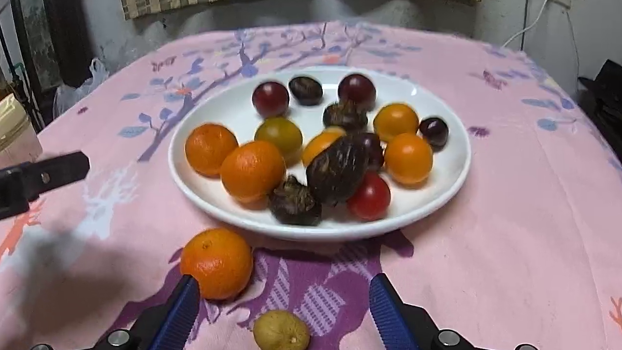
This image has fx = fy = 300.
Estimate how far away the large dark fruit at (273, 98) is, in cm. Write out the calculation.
Actual span ~ 3.8 cm
Endpoints: (252, 102), (289, 96)
Span in pixels = sqrt((289 - 252)**2 + (102 - 96)**2) = 37 px
Depth = focal length * actual span / span in pixels = 300 * 3.8 / 37 = 30.8 cm
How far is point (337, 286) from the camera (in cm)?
16.5
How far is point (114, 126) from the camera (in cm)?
36.3
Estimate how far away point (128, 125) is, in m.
0.356
